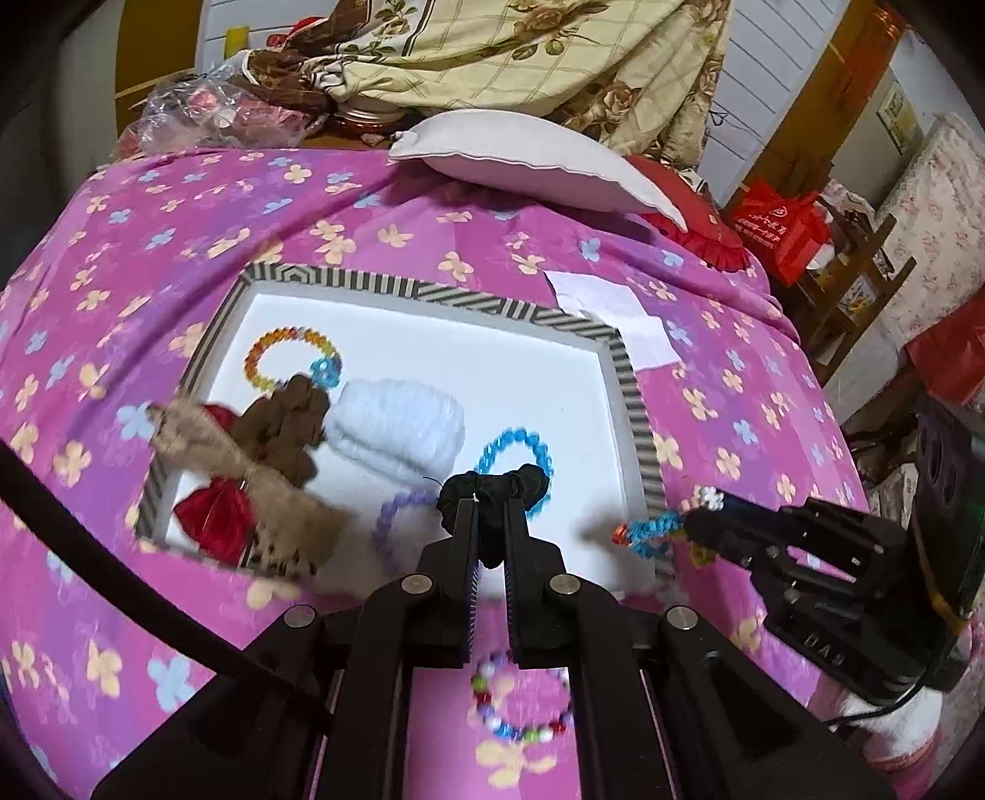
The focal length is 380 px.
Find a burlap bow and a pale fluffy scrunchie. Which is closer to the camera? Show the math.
Burlap bow: at (295, 520), depth ~ 17.2 cm
Pale fluffy scrunchie: at (401, 429), depth ~ 21.2 cm
Compare the depths: 17.2 < 21.2
Closer: burlap bow
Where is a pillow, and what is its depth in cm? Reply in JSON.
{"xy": [508, 151], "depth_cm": 36.3}
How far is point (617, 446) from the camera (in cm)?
29.8
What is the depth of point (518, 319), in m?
0.32
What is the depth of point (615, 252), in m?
0.46
